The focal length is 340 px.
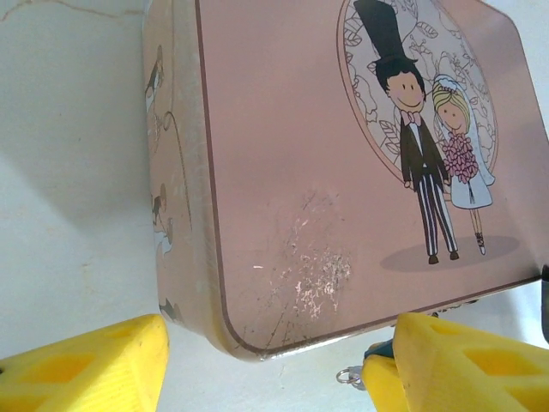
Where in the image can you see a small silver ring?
(346,376)

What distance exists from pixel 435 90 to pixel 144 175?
15.5 centimetres

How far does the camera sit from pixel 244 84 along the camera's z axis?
0.371ft

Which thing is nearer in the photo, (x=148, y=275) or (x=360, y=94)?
(x=360, y=94)

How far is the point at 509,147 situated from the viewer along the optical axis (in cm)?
19.4

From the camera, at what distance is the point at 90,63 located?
0.559 ft

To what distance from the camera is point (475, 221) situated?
0.530 ft

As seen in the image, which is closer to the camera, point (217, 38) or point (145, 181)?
point (217, 38)

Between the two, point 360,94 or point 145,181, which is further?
point 145,181

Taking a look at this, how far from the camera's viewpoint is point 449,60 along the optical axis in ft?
0.59

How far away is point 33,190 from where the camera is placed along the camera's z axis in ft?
0.50

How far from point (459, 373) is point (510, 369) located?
1.5 cm

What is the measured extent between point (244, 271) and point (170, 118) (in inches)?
2.66

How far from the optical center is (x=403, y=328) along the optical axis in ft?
0.28

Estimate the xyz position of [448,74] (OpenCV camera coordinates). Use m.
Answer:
(0.091, -0.069, 0.176)

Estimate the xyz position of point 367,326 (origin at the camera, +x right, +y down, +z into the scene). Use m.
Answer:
(0.033, 0.043, 0.119)

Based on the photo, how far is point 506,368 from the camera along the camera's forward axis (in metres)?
0.07

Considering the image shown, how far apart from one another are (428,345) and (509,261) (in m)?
0.13
